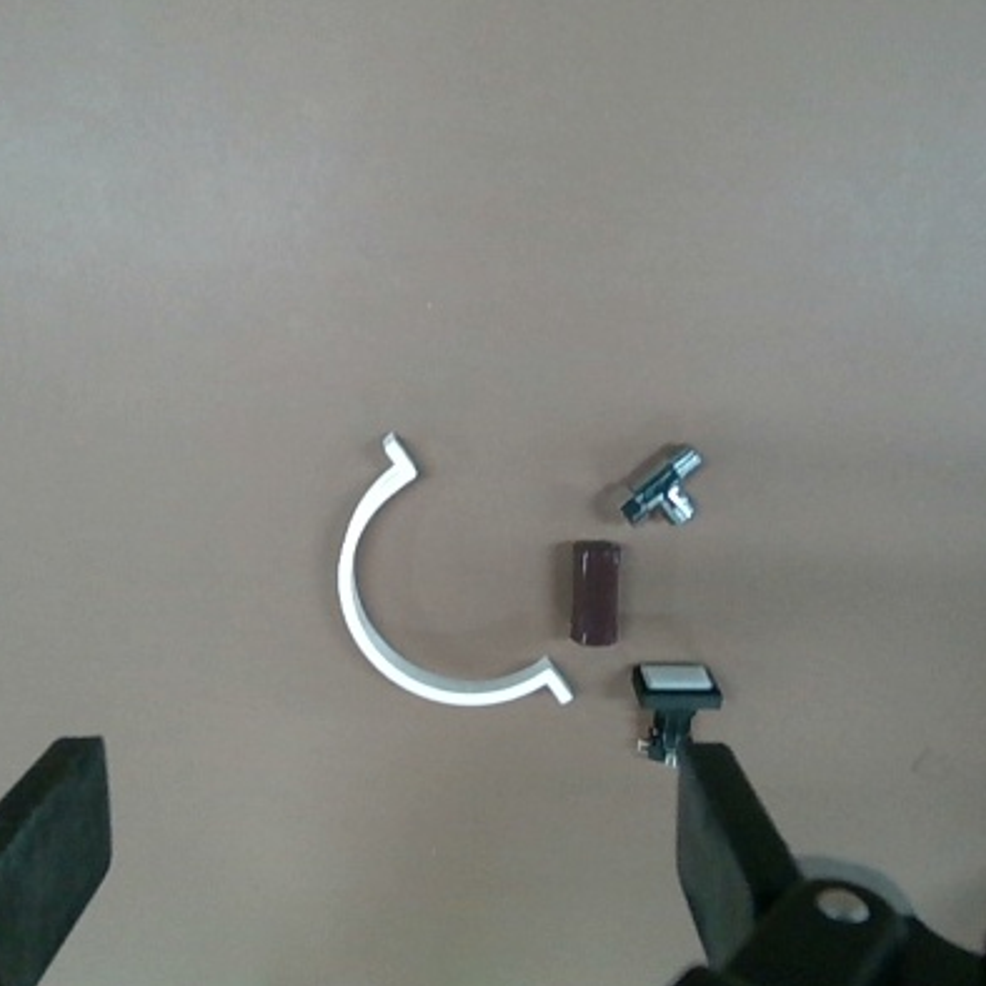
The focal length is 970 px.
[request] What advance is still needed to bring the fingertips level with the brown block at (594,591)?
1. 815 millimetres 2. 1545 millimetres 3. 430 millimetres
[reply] 3. 430 millimetres
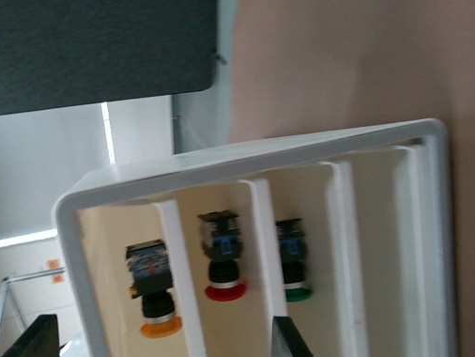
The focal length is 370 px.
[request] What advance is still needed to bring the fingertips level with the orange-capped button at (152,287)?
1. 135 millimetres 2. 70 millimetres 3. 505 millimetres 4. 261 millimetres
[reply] 1. 135 millimetres
